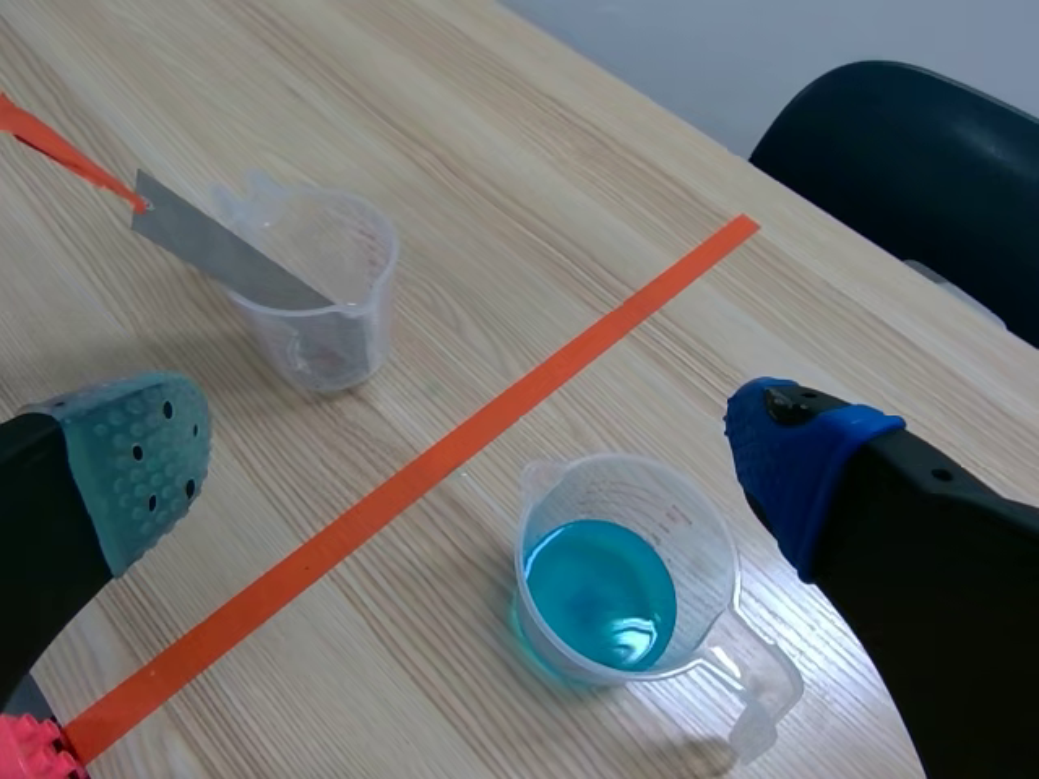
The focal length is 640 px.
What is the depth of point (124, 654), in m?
0.291
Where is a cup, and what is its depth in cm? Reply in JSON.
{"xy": [614, 526], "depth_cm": 32.3}
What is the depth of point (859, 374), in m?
0.440
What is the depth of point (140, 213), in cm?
27.3
